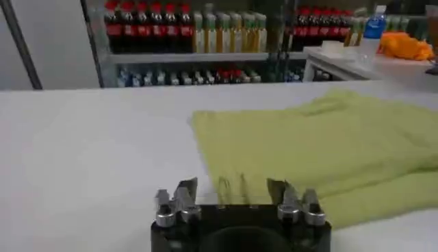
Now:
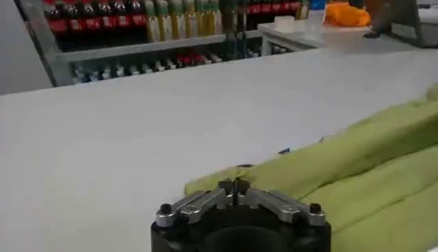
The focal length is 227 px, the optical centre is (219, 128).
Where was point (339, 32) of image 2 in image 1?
[393, 64]
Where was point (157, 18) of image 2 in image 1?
[203, 31]
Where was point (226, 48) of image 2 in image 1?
[267, 67]
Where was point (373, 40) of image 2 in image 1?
[435, 77]
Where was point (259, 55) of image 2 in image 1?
[301, 78]
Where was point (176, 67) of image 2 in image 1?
[215, 81]
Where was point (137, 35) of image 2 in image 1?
[183, 45]
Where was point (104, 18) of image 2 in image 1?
[154, 27]
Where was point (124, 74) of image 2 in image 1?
[164, 80]
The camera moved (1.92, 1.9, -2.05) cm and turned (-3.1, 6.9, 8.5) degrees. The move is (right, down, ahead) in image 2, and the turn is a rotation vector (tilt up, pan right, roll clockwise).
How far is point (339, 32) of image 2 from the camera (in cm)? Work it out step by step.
In image 1: (393, 64)
Lens distortion: small
Corrected for the turn = (393, 64) rotated by (3.1, -6.9, -8.5) degrees = (345, 34)
Parallax in x = 345 - 339 = 6 px, too small to triangulate
Depth by eye ≈ 100.2 cm
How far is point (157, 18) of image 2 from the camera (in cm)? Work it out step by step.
In image 1: (203, 31)
Lens distortion: small
Corrected for the turn = (203, 31) rotated by (3.1, -6.9, -8.5) degrees = (159, 20)
Parallax in x = 159 - 157 = 2 px, too small to triangulate
Depth by eye ≈ 118.7 cm
